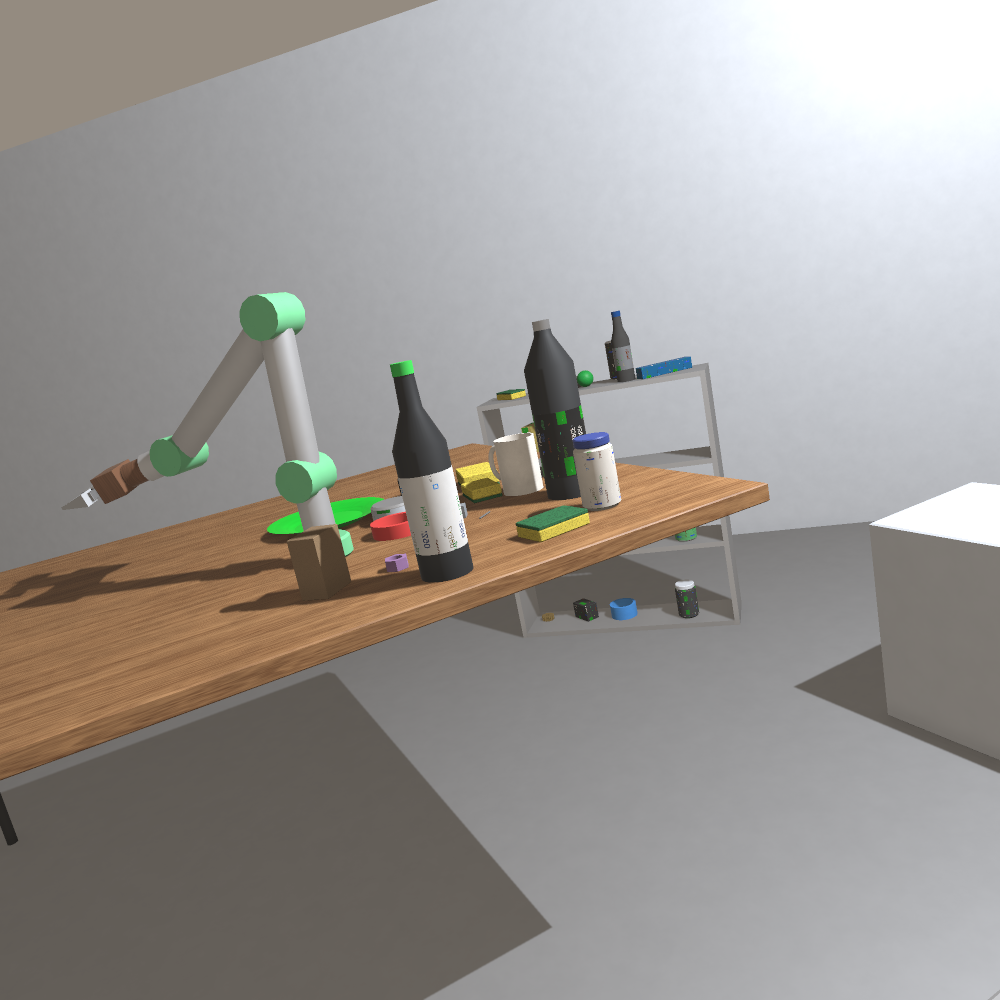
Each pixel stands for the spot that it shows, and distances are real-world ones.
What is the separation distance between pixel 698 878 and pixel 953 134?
2882 mm

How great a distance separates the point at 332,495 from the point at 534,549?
871mm

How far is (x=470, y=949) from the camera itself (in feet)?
5.290

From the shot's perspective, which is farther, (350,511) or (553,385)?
(350,511)

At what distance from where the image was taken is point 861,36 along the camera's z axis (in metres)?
3.087

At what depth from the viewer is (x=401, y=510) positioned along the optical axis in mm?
1516

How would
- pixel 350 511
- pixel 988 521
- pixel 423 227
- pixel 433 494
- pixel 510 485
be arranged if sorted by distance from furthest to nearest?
pixel 423 227
pixel 988 521
pixel 350 511
pixel 510 485
pixel 433 494

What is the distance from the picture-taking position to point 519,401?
9.252 ft

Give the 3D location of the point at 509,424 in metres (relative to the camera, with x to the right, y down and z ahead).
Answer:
(0.045, -0.361, 3.917)

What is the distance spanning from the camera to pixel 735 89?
3.257 meters

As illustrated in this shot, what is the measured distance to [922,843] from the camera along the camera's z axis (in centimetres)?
164.9

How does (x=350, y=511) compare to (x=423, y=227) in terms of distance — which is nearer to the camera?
(x=350, y=511)

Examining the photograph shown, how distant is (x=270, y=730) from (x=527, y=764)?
0.983 metres

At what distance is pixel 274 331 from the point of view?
4.103ft

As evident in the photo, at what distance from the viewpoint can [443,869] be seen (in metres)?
1.864

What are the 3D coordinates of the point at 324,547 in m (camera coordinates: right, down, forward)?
(-0.248, 0.067, 1.157)

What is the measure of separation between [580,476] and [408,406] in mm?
352

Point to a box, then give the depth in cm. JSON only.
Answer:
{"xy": [319, 562], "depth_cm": 114.2}
